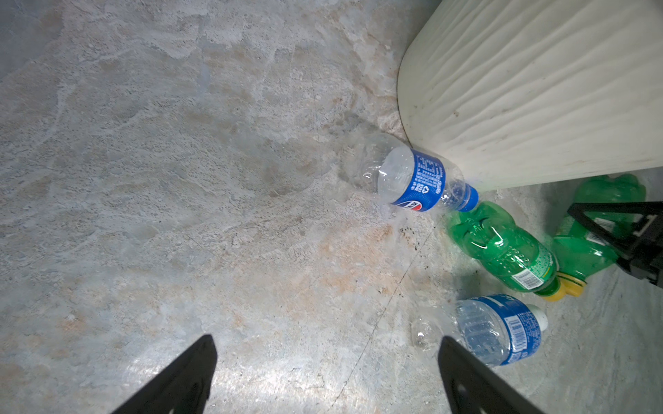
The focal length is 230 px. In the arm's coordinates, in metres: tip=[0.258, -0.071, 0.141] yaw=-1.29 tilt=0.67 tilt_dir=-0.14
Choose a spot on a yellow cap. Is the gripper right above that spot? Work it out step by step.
Yellow cap: at (574, 285)
Going straight down, the gripper lands at: (279, 290)
Gap right in the image ≈ 0.361 m
Gap up in the image ≈ -0.006 m (as if seen from straight overhead; perspective puts the point's pixel above the landing spot)
Image right, in the arm's axes = (cos(yaw), sin(yaw)) = (cos(-1.29), sin(-1.29)) = (0.277, -0.961)
Image up, in the arm's axes = (-sin(yaw), cos(yaw)) = (0.961, 0.277)
Move = gap right * image right + gap up * image up = 0.361 * (0.277, -0.961) + (-0.006) * (0.961, 0.277) = (0.094, -0.349) m
Goal = tip + move = (0.258, -0.071) + (0.094, -0.349) = (0.352, -0.420) m
Length of the move = sqrt(0.094^2 + (-0.349)^2) = 0.361 m
Lined up (within 0.02 m)? 0.361 >= 0.02, so no
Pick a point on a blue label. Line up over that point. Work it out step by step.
Blue label: at (422, 194)
Going straight down, the gripper lands at: (279, 290)
Gap right in the image ≈ 0.128 m
Gap up in the image ≈ 0.085 m
Image right, in the arm's axes = (cos(yaw), sin(yaw)) = (cos(-1.29), sin(-1.29)) = (0.277, -0.961)
Image up, in the arm's axes = (-sin(yaw), cos(yaw)) = (0.961, 0.277)
Move = gap right * image right + gap up * image up = 0.128 * (0.277, -0.961) + 0.085 * (0.961, 0.277) = (0.117, -0.099) m
Goal = tip + move = (0.258, -0.071) + (0.117, -0.099) = (0.375, -0.170) m
Length of the move = sqrt(0.117^2 + (-0.099)^2) = 0.153 m
Lined up to begin with (within 0.02 m)? 0.153 >= 0.02, so no
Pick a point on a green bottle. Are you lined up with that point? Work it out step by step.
Green bottle: at (512, 255)
Going straight down, the gripper lands at: (279, 290)
Gap right in the image ≈ 0.243 m
Gap up in the image ≈ 0.030 m
Image right, in the arm's axes = (cos(yaw), sin(yaw)) = (cos(-1.29), sin(-1.29)) = (0.277, -0.961)
Image up, in the arm's axes = (-sin(yaw), cos(yaw)) = (0.961, 0.277)
Move = gap right * image right + gap up * image up = 0.243 * (0.277, -0.961) + 0.030 * (0.961, 0.277) = (0.096, -0.225) m
Goal = tip + move = (0.258, -0.071) + (0.096, -0.225) = (0.354, -0.296) m
Length of the move = sqrt(0.096^2 + (-0.225)^2) = 0.245 m
Lined up (within 0.02 m)? 0.245 >= 0.02, so no
